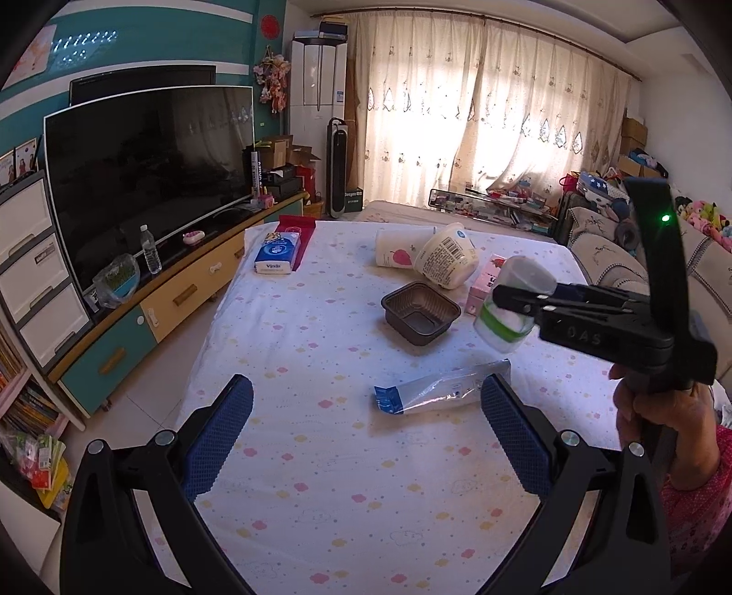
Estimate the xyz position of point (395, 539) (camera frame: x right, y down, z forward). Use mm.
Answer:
(22, 162, 139)

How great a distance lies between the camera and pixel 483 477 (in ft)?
0.573

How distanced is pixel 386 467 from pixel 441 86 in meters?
3.026

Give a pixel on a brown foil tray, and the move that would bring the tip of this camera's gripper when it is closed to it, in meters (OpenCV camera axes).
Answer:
[421,311], offset (0.070, -0.022, 0.200)

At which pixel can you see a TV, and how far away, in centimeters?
[147,174], 102.6 centimeters

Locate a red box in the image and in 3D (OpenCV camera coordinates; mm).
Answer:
[306,238], at (-96, -106, 461)

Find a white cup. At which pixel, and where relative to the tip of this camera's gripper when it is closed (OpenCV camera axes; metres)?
[398,247], offset (0.049, -0.109, 0.253)

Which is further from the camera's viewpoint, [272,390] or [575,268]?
[575,268]

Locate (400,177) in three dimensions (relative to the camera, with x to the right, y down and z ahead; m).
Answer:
(0.386, -1.296, 2.745)

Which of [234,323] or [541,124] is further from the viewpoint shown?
[541,124]

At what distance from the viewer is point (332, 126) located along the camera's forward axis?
2.038 metres

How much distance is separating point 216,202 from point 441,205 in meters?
1.961

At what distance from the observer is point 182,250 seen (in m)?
1.217

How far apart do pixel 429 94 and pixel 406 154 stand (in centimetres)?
69.9

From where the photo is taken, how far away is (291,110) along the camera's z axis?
6.678 feet

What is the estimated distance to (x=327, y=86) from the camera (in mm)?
1992

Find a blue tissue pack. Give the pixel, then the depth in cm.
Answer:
[277,252], 39.0 cm

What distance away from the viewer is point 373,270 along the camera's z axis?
1.352ft

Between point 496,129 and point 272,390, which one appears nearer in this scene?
point 272,390

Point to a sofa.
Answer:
(609,256)

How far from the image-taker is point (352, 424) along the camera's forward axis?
21.5cm

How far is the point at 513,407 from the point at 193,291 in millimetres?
1499

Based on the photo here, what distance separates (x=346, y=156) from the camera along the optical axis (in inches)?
90.08
